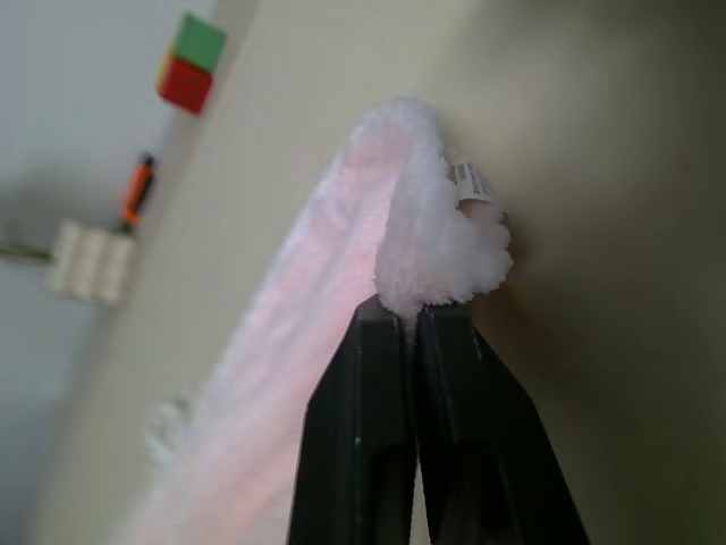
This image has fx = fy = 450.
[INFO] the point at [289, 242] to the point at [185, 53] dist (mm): 360
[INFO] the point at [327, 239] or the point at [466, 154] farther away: point at [327, 239]
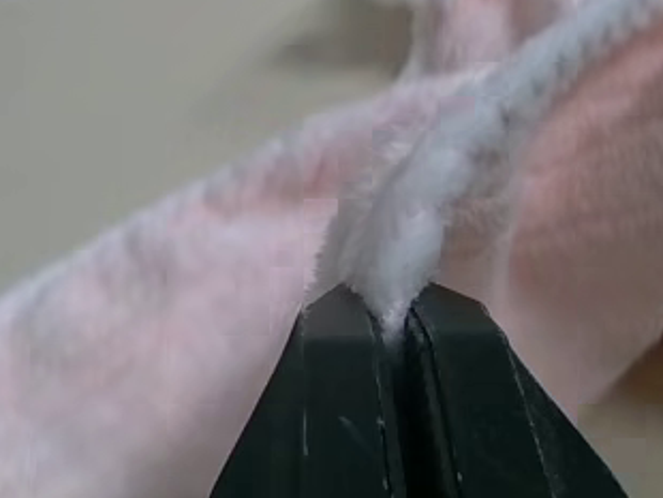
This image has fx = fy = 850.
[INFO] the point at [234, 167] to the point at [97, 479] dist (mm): 104
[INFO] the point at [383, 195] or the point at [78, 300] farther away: point at [78, 300]
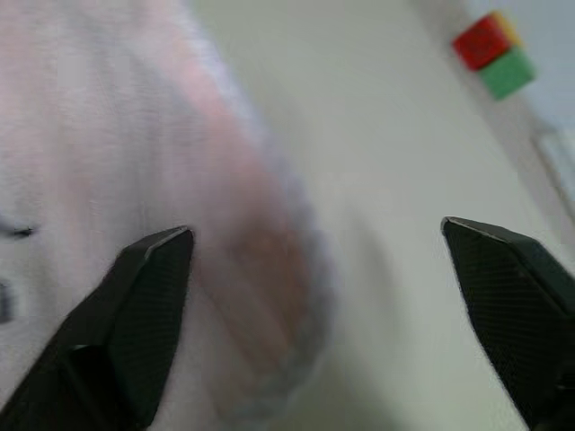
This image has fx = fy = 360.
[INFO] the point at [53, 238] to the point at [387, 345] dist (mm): 120
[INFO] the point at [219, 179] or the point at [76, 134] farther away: point at [219, 179]
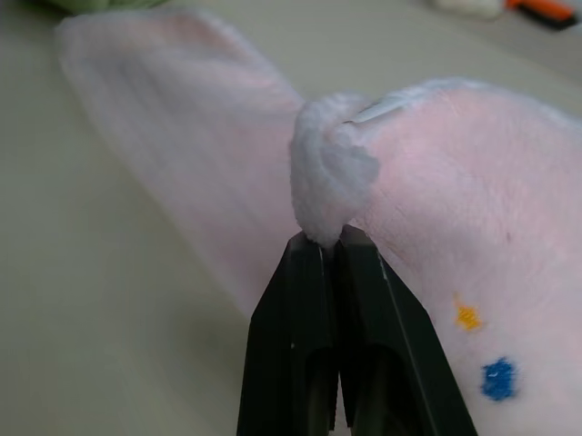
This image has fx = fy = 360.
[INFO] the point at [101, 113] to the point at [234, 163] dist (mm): 83
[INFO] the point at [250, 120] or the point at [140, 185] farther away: point at [250, 120]
